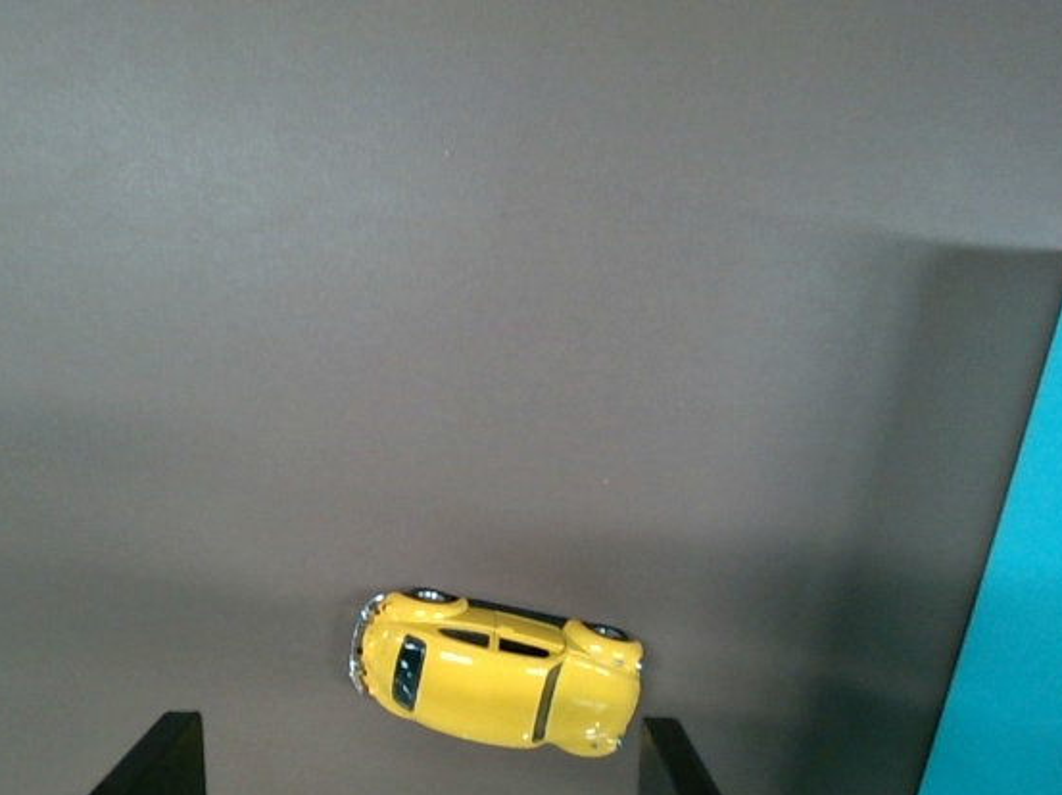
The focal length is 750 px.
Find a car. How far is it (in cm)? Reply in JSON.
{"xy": [494, 673], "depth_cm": 25.9}
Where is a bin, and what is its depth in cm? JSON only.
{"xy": [1018, 692], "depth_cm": 24.9}
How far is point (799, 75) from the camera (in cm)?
26.3
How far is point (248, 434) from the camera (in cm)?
28.5
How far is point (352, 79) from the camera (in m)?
0.267
